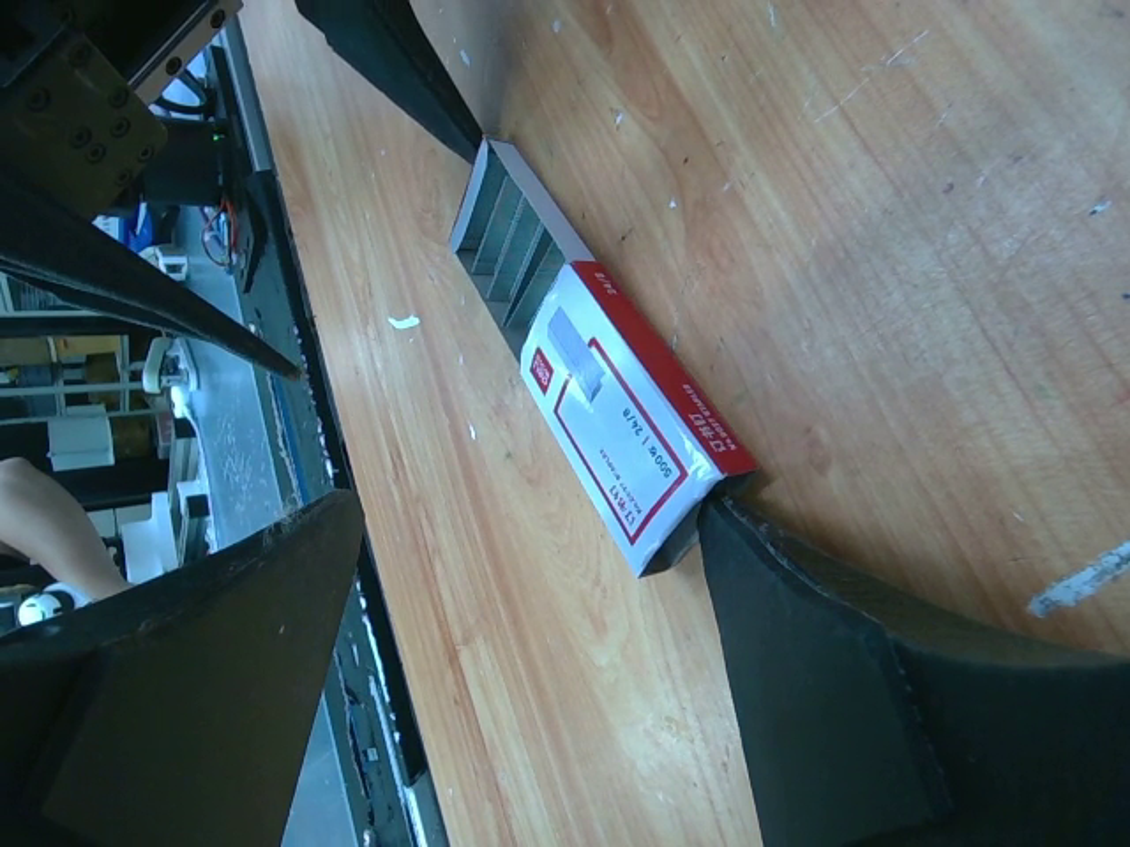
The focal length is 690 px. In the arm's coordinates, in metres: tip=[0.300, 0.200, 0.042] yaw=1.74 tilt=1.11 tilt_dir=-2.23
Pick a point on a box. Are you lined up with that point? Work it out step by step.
Box: at (645, 442)
Where the gripper would land if lowered straight down: (609, 493)
Gap right in the image ~ 0.013 m
Gap up in the image ~ 0.014 m
Image right, in the arm's axes = (cos(yaw), sin(yaw)) = (cos(1.74), sin(1.74)) = (-0.168, 0.986)
Image up, in the arm's axes = (-sin(yaw), cos(yaw)) = (-0.986, -0.168)
Move = gap right * image right + gap up * image up = 0.013 * (-0.168, 0.986) + 0.014 * (-0.986, -0.168) = (-0.016, 0.010) m
Goal = tip + move = (0.300, 0.200) + (-0.016, 0.010) = (0.284, 0.210) m
Distance to move = sqrt((-0.016)**2 + 0.010**2) = 0.019 m
Lined up (within 0.02 m)? 0.019 < 0.02, so yes
